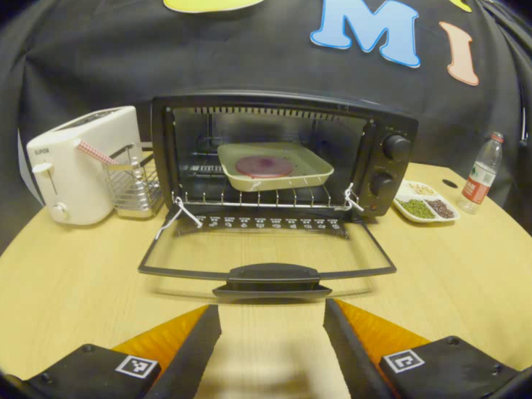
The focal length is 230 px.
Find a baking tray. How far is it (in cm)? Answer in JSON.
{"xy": [310, 173], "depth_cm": 32.9}
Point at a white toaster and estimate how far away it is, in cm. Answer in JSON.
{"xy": [72, 176], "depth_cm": 25.0}
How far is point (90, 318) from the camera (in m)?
0.18
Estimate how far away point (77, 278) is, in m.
0.22
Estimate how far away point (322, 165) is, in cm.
33.7
